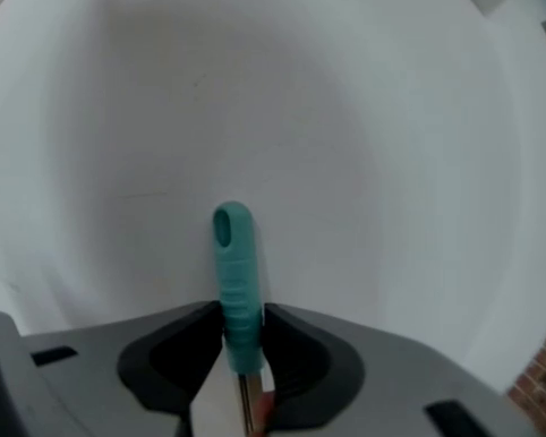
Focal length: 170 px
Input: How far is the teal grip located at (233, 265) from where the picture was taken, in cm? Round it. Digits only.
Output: 9
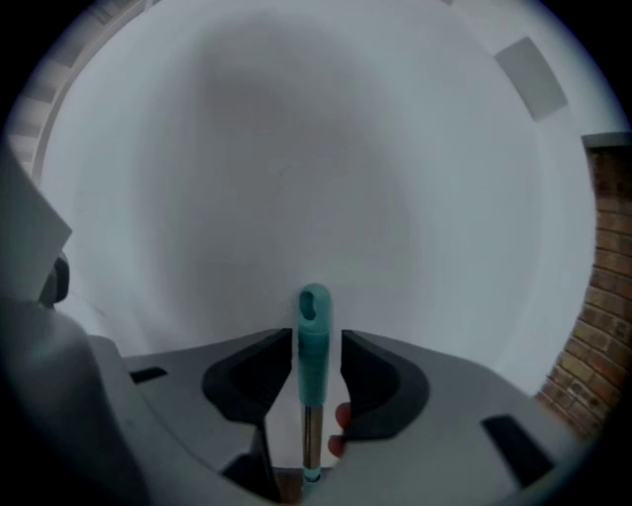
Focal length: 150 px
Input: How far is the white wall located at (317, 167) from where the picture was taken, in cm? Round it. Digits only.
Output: 10
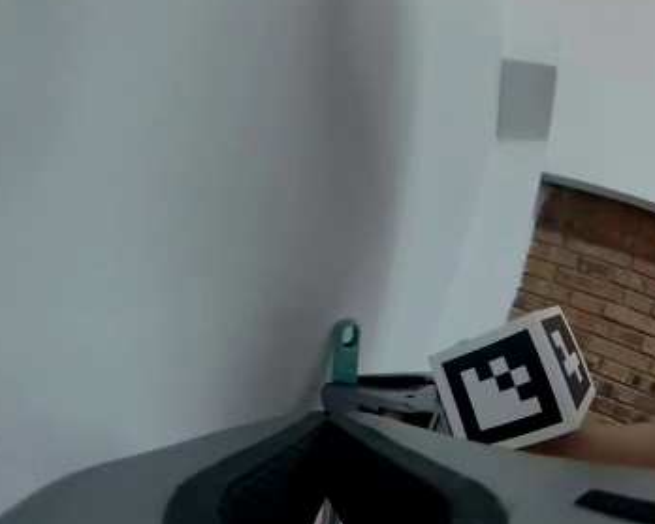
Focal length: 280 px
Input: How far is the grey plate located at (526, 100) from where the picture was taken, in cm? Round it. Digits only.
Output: 61
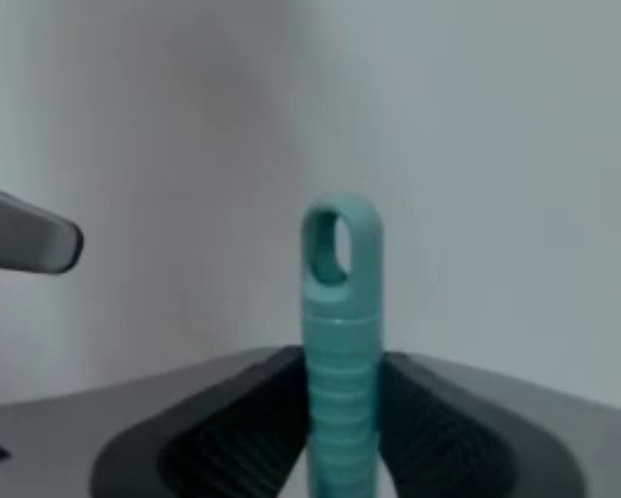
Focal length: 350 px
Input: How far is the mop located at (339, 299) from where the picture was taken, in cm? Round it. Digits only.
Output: 10
